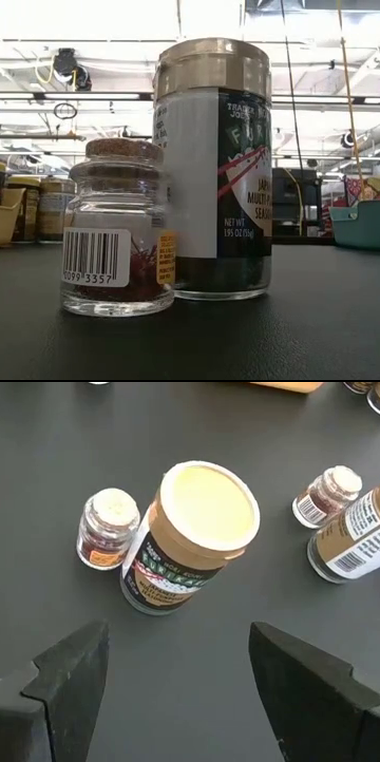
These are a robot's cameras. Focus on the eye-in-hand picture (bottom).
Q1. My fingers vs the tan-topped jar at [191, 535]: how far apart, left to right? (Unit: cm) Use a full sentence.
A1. The arm's lateral step to align the jaws with the tan-topped jar at [191, 535] is 1.0 cm right.

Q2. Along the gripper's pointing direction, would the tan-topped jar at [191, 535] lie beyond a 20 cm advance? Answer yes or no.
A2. No

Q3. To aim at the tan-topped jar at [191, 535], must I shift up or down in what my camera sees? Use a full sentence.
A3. In the camera picture, the jaws need to travel toward the tan-topped jar at [191, 535] by going up.

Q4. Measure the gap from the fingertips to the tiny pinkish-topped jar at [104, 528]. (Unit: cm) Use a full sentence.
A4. Right now, the tiny pinkish-topped jar at [104, 528] is 13.3 cm from the gripper tips.

